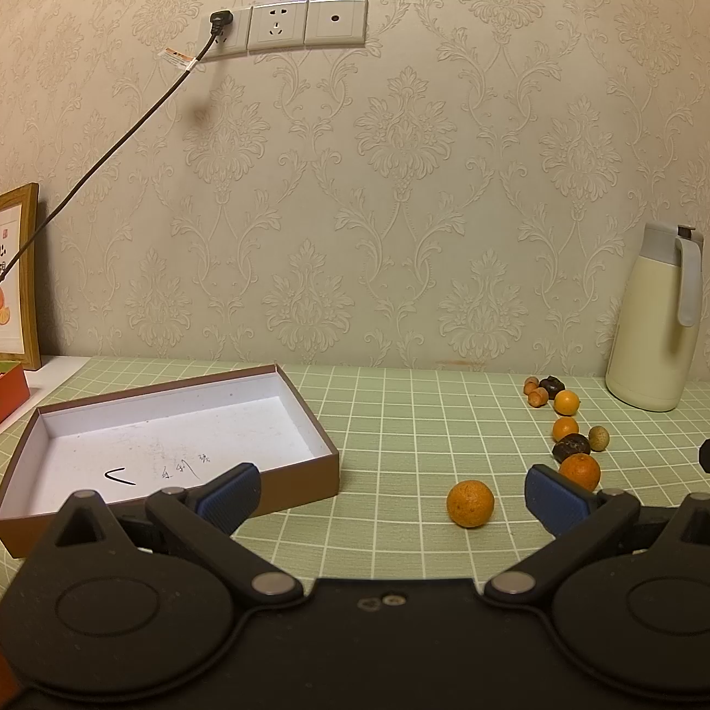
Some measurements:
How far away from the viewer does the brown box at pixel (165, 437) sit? Roughly 40.2 centimetres.
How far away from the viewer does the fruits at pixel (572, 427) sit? Roughly 42.9 centimetres.
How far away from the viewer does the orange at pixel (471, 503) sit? Roughly 30.6 centimetres.
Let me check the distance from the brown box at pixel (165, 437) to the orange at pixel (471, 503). Roughly 33.4 centimetres.
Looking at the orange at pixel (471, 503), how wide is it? Roughly 3.9 centimetres.
